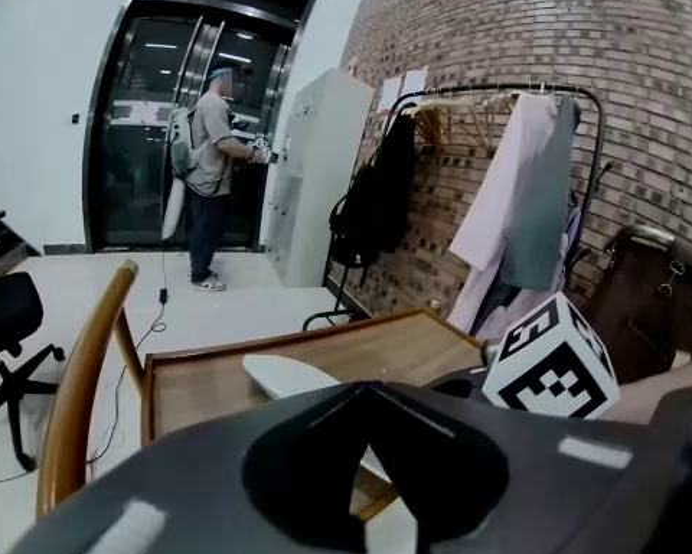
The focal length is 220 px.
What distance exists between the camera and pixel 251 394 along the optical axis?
261 mm

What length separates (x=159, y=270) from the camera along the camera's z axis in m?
1.659

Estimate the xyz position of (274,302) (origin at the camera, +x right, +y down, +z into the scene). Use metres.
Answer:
(-0.570, 0.200, 1.696)

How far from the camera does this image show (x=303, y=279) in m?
1.935

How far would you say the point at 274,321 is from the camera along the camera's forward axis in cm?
149.3

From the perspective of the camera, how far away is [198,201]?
1.285 metres

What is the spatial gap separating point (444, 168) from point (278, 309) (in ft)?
4.810

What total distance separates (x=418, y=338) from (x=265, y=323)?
3.982ft

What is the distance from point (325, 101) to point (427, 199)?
41.25 inches

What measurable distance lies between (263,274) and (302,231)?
2.168 ft

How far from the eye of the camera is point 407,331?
0.499 meters

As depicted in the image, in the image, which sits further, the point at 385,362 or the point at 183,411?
the point at 385,362

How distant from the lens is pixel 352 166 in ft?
5.510

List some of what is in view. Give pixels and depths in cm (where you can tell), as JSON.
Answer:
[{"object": "slipper", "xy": [281, 371]}, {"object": "person", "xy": [211, 159], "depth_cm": 116.6}]

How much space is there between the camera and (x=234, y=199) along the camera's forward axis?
86.59 inches

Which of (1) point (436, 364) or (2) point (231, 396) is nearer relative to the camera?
(2) point (231, 396)

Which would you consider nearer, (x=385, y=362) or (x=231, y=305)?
(x=385, y=362)

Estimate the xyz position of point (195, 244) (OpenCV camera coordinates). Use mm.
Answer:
(-1100, -239, 1425)
